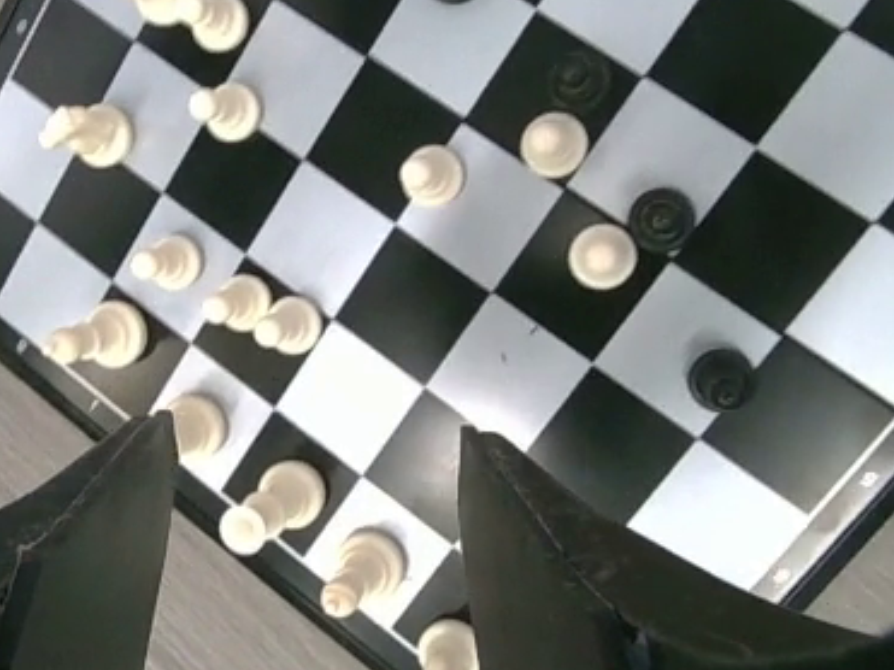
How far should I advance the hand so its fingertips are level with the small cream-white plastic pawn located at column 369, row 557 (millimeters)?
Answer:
roughly 35mm
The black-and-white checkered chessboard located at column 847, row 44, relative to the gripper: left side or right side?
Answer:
right
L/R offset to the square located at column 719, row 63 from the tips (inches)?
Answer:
right 3.7in
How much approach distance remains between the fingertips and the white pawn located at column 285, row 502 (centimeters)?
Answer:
roughly 4.8cm
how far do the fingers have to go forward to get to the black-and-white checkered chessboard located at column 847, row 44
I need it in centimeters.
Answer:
roughly 10.5cm
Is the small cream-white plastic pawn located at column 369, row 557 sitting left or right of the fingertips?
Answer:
right
